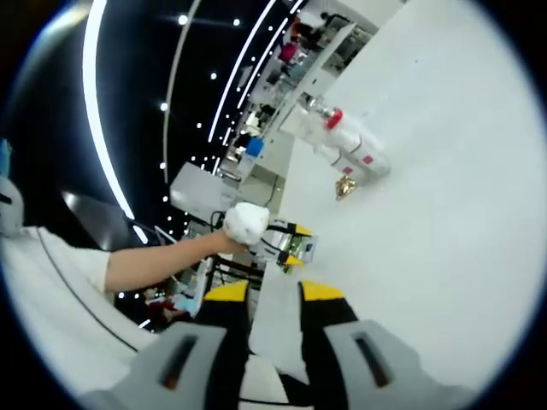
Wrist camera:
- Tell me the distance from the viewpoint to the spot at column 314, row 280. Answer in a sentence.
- As far as I can tell, the spot at column 314, row 280 is 326mm from the camera.
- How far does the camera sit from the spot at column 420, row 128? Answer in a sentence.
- The camera depth at the spot at column 420, row 128 is 208mm.
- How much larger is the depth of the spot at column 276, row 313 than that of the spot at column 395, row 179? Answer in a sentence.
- Along the depth axis, the spot at column 276, row 313 lies beyond the spot at column 395, row 179 by 149mm.
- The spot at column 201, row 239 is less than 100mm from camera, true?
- No.
